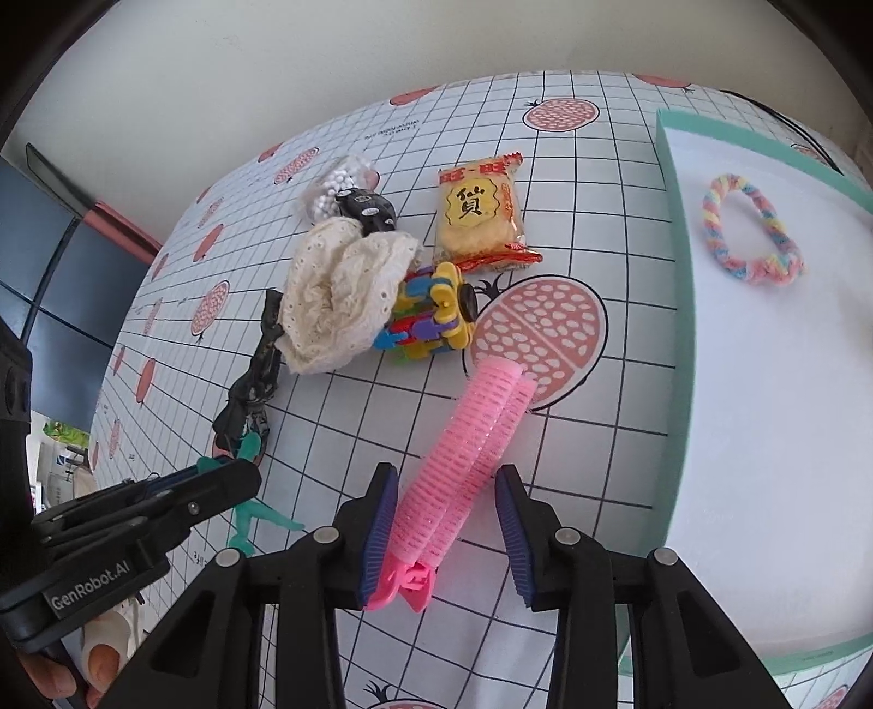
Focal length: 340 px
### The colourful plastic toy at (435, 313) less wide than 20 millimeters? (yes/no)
No

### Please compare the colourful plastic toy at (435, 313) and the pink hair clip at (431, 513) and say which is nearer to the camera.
The pink hair clip

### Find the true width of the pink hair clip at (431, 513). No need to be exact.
22 millimeters

